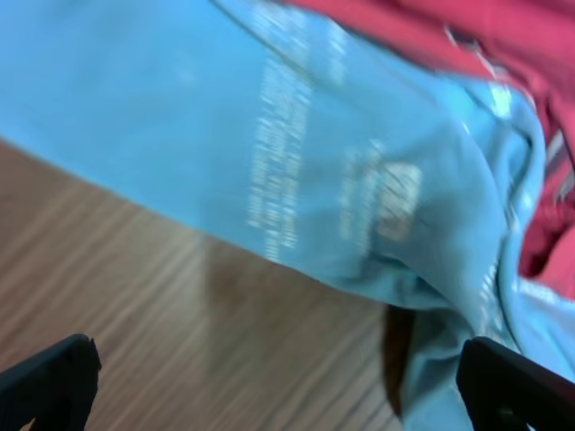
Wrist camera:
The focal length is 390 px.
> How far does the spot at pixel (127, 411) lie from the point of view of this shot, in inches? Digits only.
8.2
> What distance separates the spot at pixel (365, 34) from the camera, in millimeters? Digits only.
207
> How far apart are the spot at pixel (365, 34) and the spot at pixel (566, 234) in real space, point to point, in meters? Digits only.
0.152
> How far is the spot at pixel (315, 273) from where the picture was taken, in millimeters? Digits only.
210
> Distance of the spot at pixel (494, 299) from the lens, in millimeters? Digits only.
205
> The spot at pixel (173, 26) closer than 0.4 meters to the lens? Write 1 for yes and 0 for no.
1
